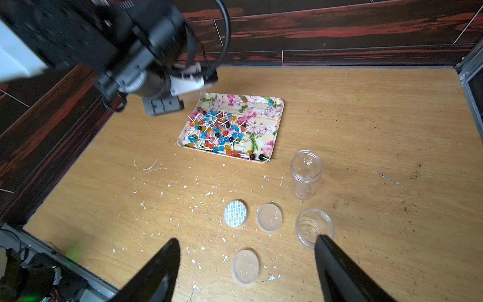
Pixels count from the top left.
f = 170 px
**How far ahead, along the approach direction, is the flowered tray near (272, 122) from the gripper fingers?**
~0.407 m

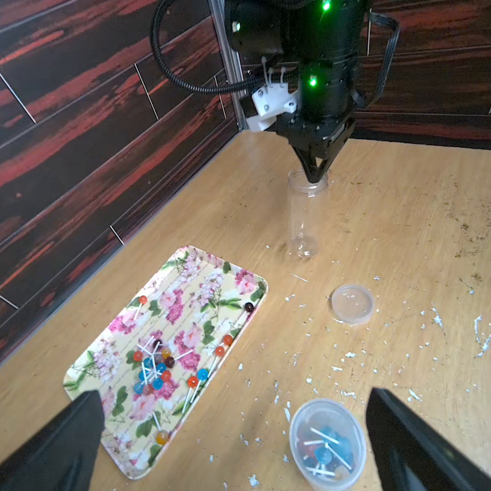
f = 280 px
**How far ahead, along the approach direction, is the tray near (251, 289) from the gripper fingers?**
~0.311 m

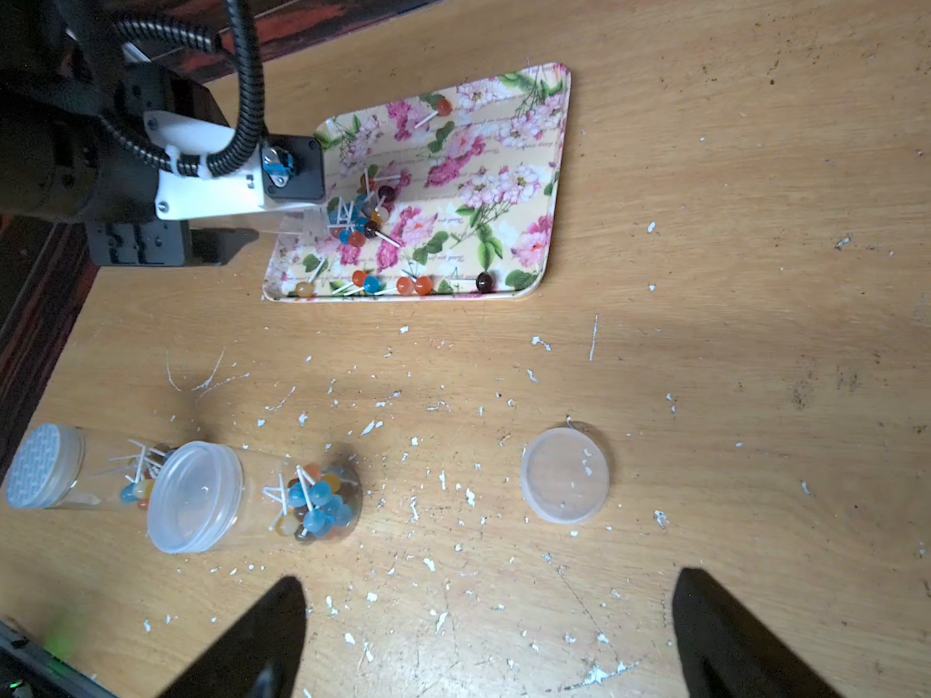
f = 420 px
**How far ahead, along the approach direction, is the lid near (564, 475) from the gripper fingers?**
~0.145 m

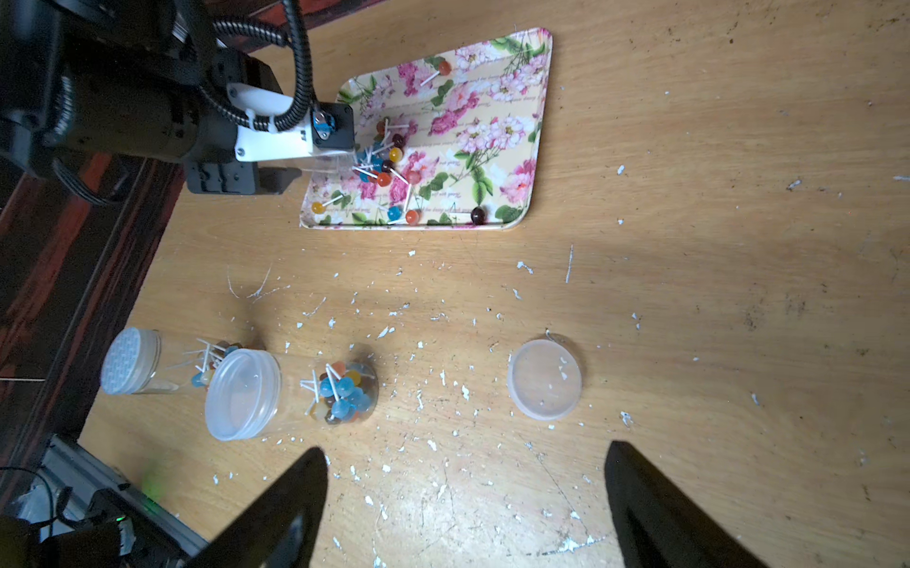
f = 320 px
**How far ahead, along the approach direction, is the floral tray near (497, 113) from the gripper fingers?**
~0.309 m

